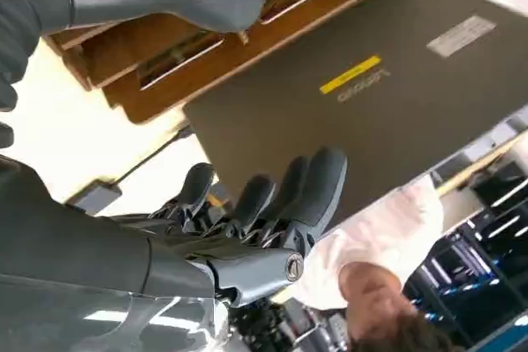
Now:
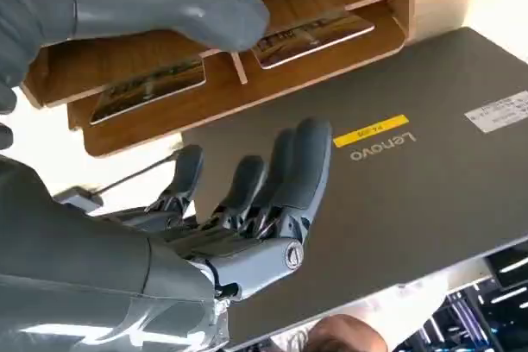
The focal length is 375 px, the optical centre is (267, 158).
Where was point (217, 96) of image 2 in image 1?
[230, 54]
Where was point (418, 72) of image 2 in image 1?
[382, 18]
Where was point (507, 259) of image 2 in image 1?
[496, 191]
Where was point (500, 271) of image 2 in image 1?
[492, 205]
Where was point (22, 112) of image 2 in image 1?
[43, 115]
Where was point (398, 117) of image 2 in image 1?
[372, 58]
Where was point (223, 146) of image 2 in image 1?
[226, 112]
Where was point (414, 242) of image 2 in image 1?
[404, 153]
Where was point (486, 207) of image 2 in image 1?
[456, 114]
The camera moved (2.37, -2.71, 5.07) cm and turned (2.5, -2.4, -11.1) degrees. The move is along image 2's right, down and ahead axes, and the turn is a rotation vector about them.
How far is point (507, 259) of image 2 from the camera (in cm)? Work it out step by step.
In image 1: (496, 191)
Lens distortion: small
Corrected for the turn = (496, 191) rotated by (-2.5, 2.4, 11.1) degrees = (507, 255)
Disparity in y = 255 - 259 = -4 px, too small to triangulate
Depth ≈ 245.0 cm
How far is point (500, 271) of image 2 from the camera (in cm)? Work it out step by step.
In image 1: (492, 205)
Lens distortion: small
Corrected for the turn = (492, 205) rotated by (-2.5, 2.4, 11.1) degrees = (501, 269)
Disparity in y = 269 - 271 = -2 px, too small to triangulate
Depth ≈ 241.8 cm
